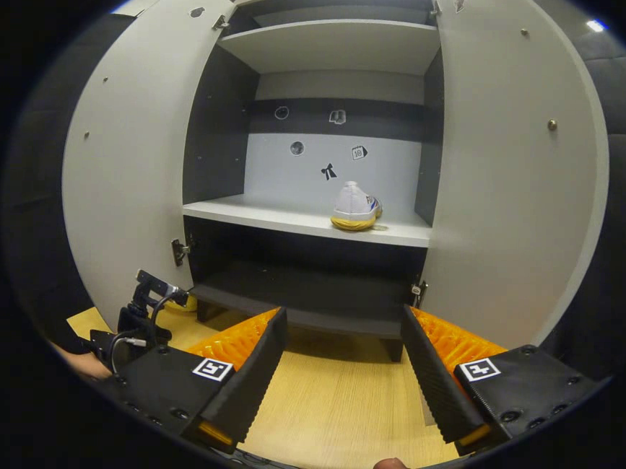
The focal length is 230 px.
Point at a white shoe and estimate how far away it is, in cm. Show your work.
Location: (356, 210)
Edges: (336, 198), (375, 221)
Span in the image = √((375 − 336)² + (221 − 198)²) = 45 px
True span ≈ 6.9 cm
Distance = focal length × true span ÷ span in the image = 230 × 6.9 ÷ 45 = 35.3 cm
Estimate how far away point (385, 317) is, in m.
0.392
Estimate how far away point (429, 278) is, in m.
0.311
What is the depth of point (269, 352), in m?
0.097
